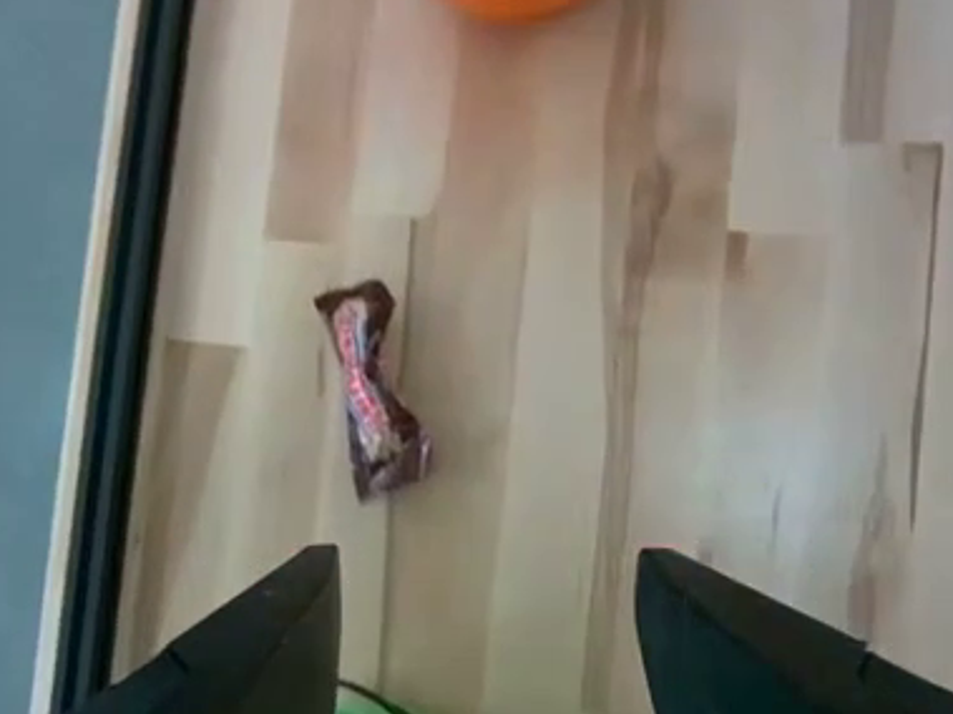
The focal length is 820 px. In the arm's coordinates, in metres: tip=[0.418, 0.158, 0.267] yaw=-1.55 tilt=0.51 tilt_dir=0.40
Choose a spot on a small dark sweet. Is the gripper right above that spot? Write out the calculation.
Small dark sweet: pixel (391, 443)
Where the gripper would land: (562, 550)
Error right in the picture ≈ -0.073 m
Error up in the picture ≈ 0.048 m
Picture right, in the arm's axes = (cos(yaw), sin(yaw)) = (cos(-1.55), sin(-1.55)) = (0.021, -1.000)
Picture up, in the arm's axes = (-sin(yaw), cos(yaw)) = (1.000, 0.021)
Move = error right × picture right + error up × picture up = -0.073 × (0.021, -1.000) + 0.048 × (1.000, 0.021) = (0.046, 0.074) m
Goal = tip + move = (0.418, 0.158) + (0.046, 0.074) = (0.464, 0.232) m
Length of the move = √(0.046² + 0.074²) = 0.087 m
Lined up (within 0.02 m)? 0.087 ≥ 0.02, so no
